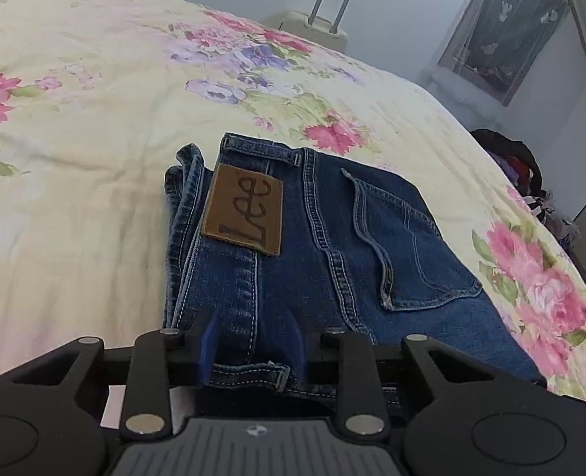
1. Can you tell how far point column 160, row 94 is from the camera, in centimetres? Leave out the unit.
40.2
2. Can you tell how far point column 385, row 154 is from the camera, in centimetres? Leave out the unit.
51.0
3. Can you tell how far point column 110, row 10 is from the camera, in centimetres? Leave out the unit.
56.5
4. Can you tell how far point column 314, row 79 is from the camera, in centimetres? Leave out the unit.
64.3
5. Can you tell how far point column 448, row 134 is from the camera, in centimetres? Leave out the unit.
76.9
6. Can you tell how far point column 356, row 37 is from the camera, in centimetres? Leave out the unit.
195.6
